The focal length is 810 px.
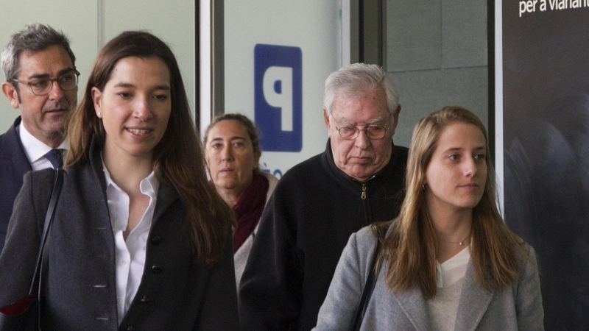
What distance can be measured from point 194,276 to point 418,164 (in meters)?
1.00

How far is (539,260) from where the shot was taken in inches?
162

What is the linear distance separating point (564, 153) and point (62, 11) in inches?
156

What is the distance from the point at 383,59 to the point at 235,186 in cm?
202

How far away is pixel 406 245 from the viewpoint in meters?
2.87

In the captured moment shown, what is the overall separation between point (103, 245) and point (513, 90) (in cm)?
259

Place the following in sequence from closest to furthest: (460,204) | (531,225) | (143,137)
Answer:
(143,137) < (460,204) < (531,225)

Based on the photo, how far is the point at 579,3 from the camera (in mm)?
3889

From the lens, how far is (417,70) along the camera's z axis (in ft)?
20.6

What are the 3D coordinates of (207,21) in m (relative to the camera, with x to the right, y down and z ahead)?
(-0.72, -1.19, 6.71)

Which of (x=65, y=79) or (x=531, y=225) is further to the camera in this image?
(x=531, y=225)

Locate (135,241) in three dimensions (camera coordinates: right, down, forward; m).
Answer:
(-0.47, 0.22, 2.39)

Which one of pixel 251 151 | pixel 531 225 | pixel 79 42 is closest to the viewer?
pixel 531 225

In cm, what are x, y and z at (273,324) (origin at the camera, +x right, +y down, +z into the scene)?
(-8, 62, 316)

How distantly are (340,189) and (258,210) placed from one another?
1.50 metres

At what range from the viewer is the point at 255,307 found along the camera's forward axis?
322 cm

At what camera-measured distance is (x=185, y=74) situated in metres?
6.73

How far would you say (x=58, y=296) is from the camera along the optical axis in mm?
2260

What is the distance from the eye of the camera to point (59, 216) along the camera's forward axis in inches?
91.2

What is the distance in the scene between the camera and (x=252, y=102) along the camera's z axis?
22.2ft

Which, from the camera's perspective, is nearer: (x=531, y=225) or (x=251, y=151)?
(x=531, y=225)

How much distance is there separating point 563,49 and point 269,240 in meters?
1.80

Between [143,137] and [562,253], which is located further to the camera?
[562,253]
